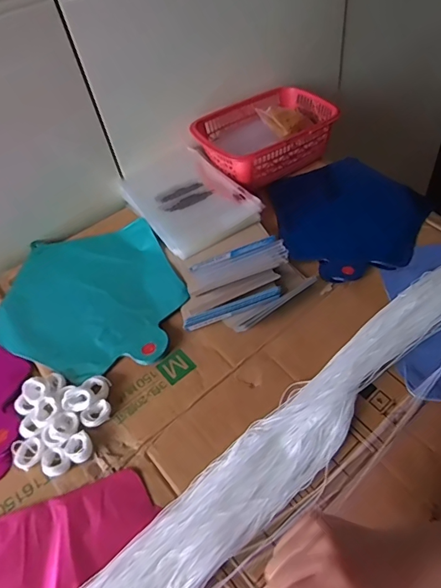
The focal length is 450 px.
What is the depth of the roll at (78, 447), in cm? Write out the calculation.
Edge pixels: (65, 455), (91, 441)
Real span ~ 2.9 cm
Span in pixels = sqrt((91 - 65)**2 + (455 - 441)**2) = 30 px
Distance from the camera = focal length * real span / span in pixels = 450 * 2.9 / 30 = 43.5 cm
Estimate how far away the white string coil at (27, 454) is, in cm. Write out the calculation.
Edge pixels: (27, 438), (27, 471)
Real span ~ 3.1 cm
Span in pixels = 471 - 438 = 33 px
Distance from the camera = focal length * real span / span in pixels = 450 * 3.1 / 33 = 42.3 cm
